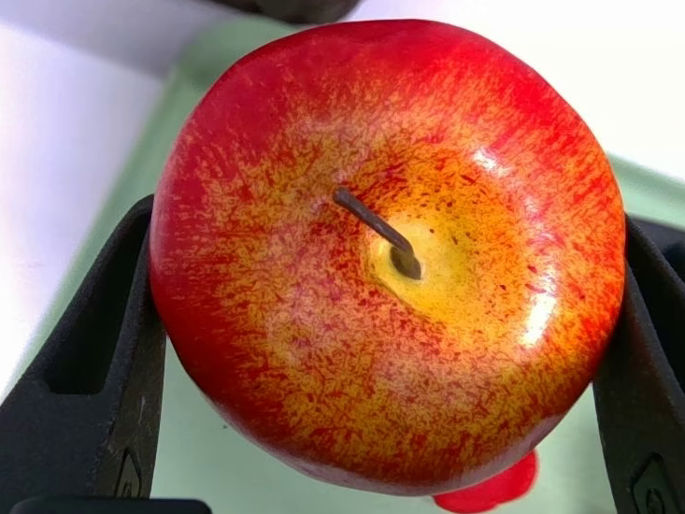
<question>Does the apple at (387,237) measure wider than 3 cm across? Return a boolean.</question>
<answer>True</answer>
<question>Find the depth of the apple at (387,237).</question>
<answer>Roughly 80 mm.</answer>
